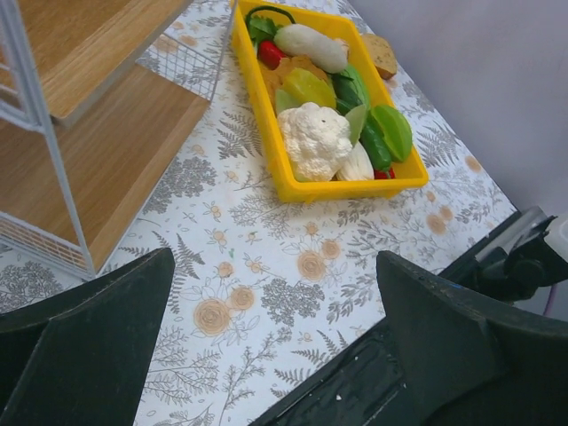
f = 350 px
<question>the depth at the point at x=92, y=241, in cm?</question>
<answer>36.2 centimetres.</answer>
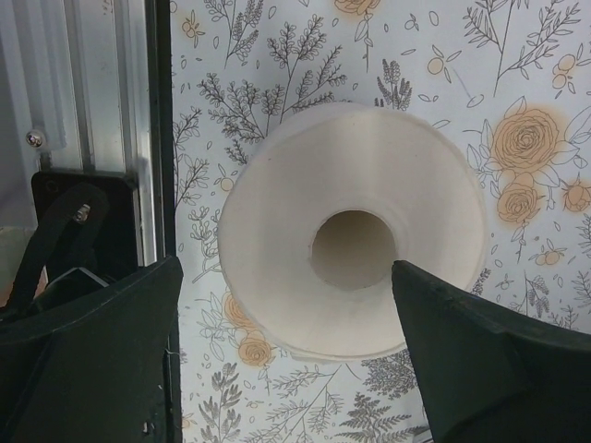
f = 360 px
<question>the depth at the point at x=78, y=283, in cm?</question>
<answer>25.0 centimetres.</answer>
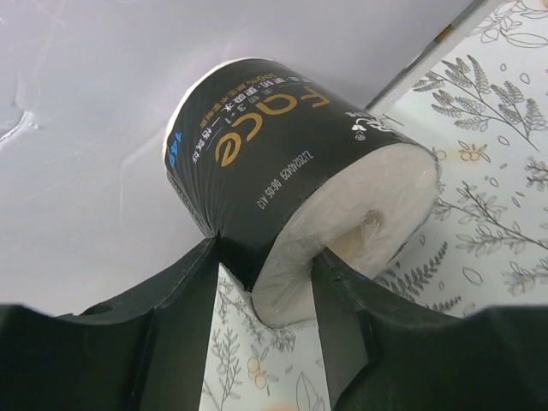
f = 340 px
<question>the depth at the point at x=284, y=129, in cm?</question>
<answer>13.0 centimetres.</answer>
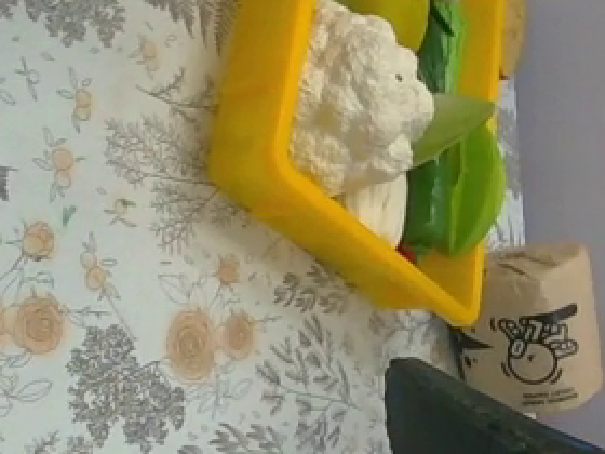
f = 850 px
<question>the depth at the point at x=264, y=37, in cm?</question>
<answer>49.6 centimetres.</answer>
